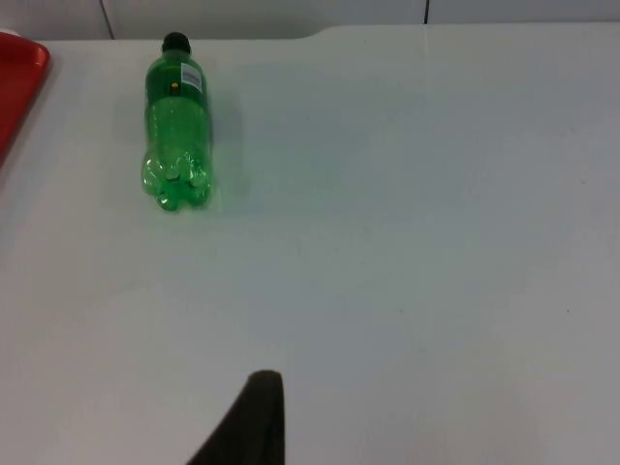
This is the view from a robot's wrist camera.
[request] How far into the scene is the point at [114, 374], counting from the camera? I need it in centimetres. Tell me briefly.
[reply] It's roughly 44.2 centimeters from the lens.
[request] Estimate depth: the point at [142, 188]. I need it in centimetres. Tell me briefly.
[reply] It's about 56.9 centimeters away.
[request] Determine the distance from the point at [560, 445] to the point at [538, 33]. I need it in centimetres. Tell me briefly.
[reply] Roughly 51.5 centimeters.
[request] For the point at [377, 116] and the point at [560, 445], how much farther from the camera is the first? I need it in centimetres. Tell me briefly.
[reply] About 22.9 centimeters further away.
[request] Give an estimate of the distance between the point at [377, 116] and the point at [114, 374]. I need it in centimetres. Tell me briefly.
[reply] They're about 36.8 centimeters apart.
[request] Between the point at [125, 264] and the point at [353, 24], which is at greater depth? Tell me briefly.
[reply] Probably the point at [353, 24].
[request] Say the depth of the point at [538, 33]. I need it in centimetres. Tell me briefly.
[reply] Close to 71.5 centimeters.
